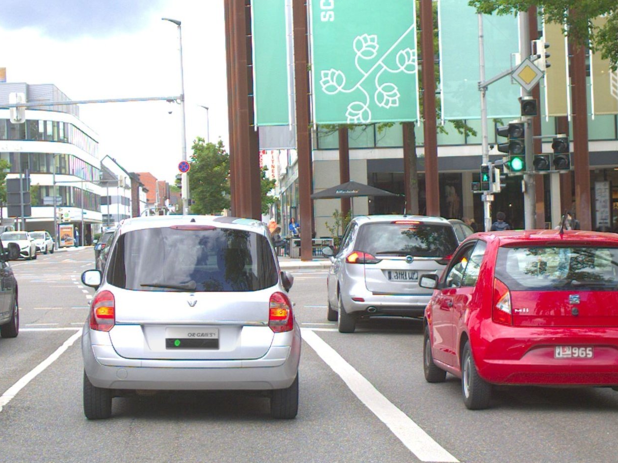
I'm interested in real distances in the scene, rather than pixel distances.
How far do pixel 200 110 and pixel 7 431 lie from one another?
46.7m

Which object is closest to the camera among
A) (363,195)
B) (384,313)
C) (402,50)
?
(384,313)

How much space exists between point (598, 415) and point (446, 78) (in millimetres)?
45119

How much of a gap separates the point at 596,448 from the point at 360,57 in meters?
47.2

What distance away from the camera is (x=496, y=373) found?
13.3 m

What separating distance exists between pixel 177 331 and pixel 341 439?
142 centimetres

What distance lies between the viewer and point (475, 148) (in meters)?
75.6

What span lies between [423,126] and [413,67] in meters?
6.31

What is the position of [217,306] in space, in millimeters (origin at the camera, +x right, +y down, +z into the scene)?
(-662, 541, 12281)

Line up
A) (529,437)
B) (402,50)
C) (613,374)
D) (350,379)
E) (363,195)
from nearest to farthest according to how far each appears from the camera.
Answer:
(529,437) < (613,374) < (350,379) < (402,50) < (363,195)

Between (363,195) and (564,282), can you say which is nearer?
(564,282)

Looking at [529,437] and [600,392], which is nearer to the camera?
[529,437]

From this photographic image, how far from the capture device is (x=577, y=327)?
1327 cm

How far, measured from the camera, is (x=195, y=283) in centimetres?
1237

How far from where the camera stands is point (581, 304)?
1328 cm

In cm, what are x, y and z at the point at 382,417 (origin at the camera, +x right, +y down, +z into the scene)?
(57, 145, 1331)

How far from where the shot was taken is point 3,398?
14.7 metres

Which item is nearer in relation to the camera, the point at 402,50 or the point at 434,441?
the point at 434,441

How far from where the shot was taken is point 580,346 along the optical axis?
13212 millimetres

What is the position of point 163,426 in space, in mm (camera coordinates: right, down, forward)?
(-1096, 1462, 12768)

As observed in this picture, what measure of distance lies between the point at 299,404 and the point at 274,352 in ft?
1.64

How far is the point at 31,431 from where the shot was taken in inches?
481

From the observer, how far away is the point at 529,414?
45.2ft
